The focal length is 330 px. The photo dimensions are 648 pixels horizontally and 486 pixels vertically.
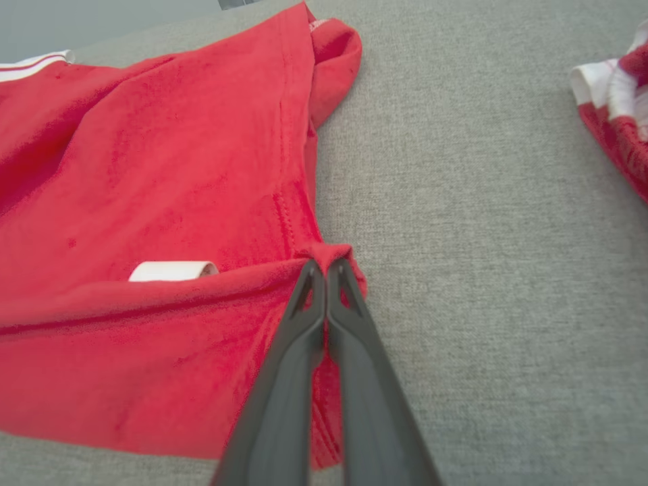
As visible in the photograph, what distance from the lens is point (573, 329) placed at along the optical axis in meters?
0.113

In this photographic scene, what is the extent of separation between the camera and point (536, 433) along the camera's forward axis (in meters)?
0.103

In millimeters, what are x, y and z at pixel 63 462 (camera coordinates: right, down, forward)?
(-103, 87, 124)

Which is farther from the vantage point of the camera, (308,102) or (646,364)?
(308,102)

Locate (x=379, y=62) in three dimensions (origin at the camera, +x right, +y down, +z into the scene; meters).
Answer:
(0.032, -0.105, 0.193)

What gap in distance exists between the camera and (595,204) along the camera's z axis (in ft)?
0.432

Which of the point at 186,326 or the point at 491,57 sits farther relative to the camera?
the point at 491,57

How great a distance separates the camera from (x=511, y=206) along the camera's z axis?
0.447 feet

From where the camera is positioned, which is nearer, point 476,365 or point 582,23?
point 476,365

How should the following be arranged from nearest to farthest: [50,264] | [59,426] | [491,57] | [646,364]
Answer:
[646,364], [59,426], [50,264], [491,57]

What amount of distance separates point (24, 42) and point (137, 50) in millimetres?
583

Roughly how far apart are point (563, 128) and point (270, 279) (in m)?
0.146

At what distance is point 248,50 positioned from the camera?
19.0cm

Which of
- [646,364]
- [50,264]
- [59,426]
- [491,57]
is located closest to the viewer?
[646,364]

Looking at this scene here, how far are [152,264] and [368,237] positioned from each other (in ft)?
0.295

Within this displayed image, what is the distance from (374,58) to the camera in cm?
19.5

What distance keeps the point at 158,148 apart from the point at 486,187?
16.4cm

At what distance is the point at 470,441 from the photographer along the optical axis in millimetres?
105

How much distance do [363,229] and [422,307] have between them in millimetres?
40

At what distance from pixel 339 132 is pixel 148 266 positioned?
4.33 inches

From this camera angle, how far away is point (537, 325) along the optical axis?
4.54 inches

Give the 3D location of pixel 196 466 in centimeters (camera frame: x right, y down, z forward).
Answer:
(-4.6, 8.0, 11.5)

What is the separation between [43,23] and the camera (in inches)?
22.18
